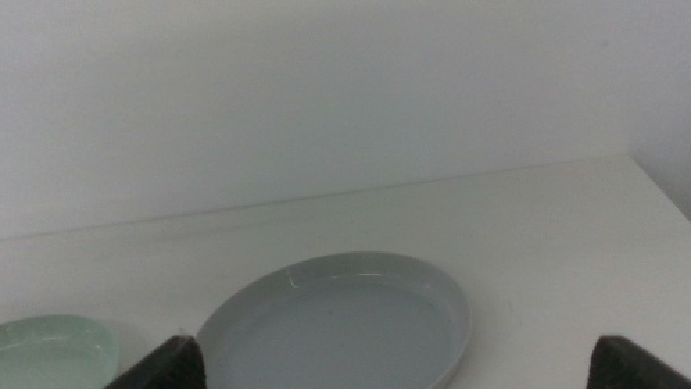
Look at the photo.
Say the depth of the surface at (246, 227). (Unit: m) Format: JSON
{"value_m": 0.617}

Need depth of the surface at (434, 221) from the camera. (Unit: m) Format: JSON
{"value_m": 0.562}

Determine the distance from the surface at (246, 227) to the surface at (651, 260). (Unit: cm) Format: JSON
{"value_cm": 36.0}

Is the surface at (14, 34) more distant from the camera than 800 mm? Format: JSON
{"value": false}

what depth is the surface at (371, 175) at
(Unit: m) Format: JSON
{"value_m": 0.648}

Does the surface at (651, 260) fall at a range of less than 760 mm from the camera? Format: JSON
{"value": true}

